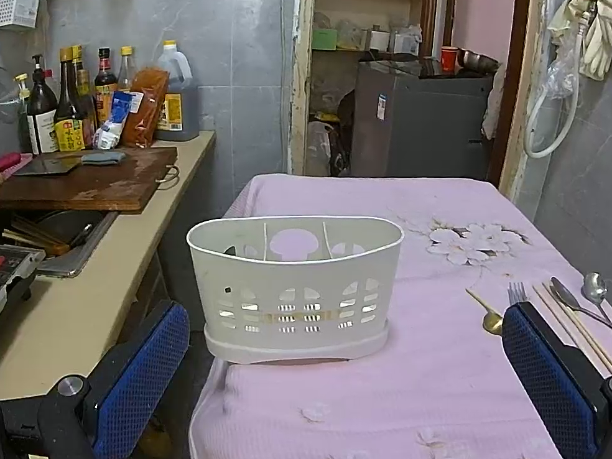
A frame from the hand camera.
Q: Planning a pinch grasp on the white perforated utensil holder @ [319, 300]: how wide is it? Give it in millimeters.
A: 173 millimeters
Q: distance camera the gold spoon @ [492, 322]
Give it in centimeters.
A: 40.0 centimeters
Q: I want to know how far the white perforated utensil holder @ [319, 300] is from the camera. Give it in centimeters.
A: 31.7 centimeters
